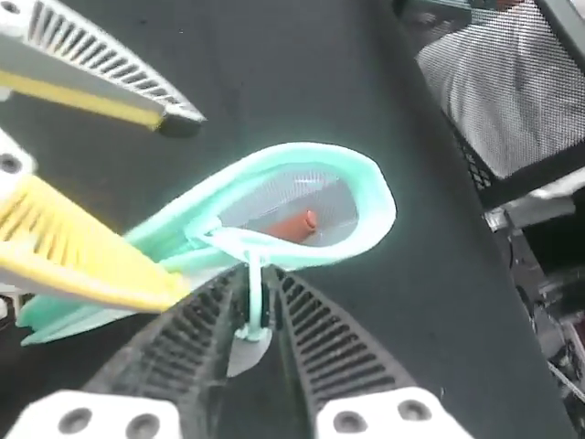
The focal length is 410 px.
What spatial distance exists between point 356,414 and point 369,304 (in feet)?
1.094

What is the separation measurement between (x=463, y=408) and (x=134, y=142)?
1.291 ft

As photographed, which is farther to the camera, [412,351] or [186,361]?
[412,351]

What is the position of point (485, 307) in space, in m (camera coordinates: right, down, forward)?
(0.217, 0.102, 0.456)

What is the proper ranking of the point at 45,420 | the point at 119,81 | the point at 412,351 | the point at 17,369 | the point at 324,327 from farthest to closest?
the point at 412,351
the point at 17,369
the point at 119,81
the point at 324,327
the point at 45,420

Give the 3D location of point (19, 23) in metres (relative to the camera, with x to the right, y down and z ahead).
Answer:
(-0.082, -0.058, 0.127)

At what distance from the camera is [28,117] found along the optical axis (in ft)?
1.111

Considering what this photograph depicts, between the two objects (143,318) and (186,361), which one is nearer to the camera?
(186,361)

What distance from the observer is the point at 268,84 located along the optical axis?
17.56 inches

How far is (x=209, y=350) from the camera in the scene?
0.095m

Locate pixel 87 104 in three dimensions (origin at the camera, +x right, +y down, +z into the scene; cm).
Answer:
(-7.1, -3.9, 14.9)

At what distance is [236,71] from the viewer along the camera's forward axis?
1.429 feet

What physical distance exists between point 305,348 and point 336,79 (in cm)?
44.0

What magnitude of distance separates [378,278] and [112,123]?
287mm

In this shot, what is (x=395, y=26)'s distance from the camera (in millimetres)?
570

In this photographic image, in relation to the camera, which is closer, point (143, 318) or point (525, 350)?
point (143, 318)

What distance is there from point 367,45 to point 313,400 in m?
0.526

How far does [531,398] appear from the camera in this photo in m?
0.438

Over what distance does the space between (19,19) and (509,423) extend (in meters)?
0.498

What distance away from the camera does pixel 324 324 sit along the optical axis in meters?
0.105

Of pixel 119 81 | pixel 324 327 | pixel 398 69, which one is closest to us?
pixel 324 327

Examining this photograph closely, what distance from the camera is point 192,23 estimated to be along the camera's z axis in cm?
43.7

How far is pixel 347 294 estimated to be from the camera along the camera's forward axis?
1.294 feet
